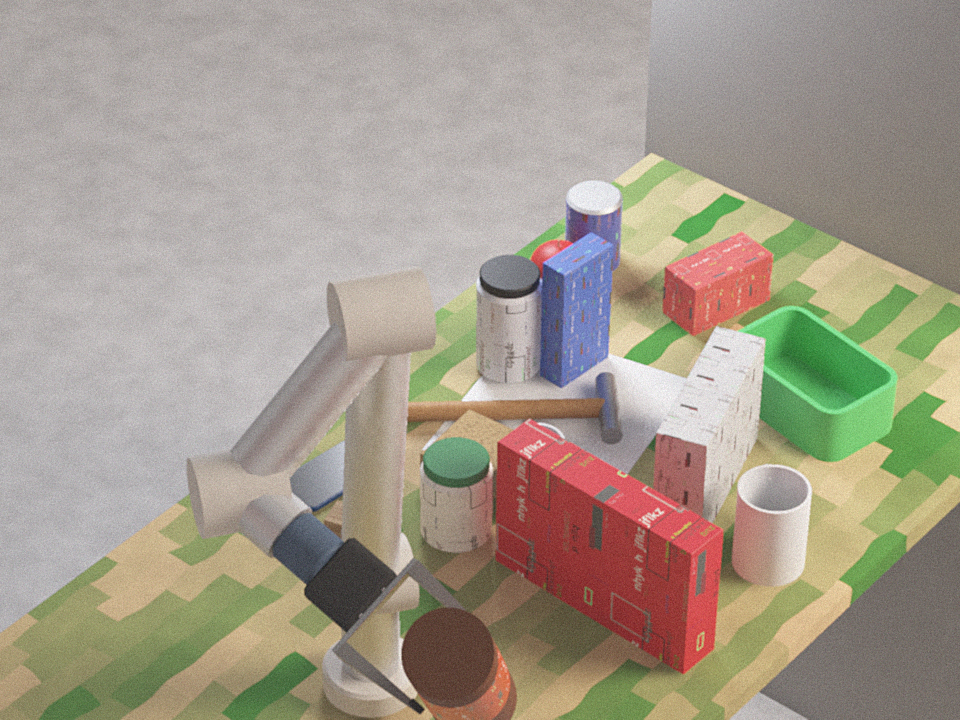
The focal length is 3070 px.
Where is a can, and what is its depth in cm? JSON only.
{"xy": [595, 214], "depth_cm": 400.1}
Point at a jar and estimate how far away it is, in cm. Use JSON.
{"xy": [456, 495], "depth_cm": 358.5}
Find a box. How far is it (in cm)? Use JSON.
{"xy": [576, 310], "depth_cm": 383.1}
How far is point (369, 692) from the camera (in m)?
3.419
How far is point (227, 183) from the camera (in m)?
5.770
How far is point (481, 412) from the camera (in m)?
3.822
